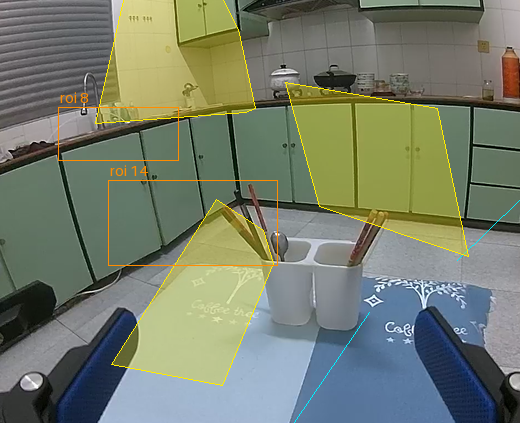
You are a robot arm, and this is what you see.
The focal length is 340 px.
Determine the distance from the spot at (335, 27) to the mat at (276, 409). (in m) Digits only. 2.6
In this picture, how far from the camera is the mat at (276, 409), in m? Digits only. 0.4
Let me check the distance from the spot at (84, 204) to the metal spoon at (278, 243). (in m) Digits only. 1.3
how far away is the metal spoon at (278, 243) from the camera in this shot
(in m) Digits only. 0.5
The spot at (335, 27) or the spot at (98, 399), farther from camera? spot at (335, 27)
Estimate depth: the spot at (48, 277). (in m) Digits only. 1.4
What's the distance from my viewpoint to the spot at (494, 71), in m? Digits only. 1.8
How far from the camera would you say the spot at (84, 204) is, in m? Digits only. 1.5
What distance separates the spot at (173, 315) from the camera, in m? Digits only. 0.6
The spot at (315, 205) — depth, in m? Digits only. 2.4
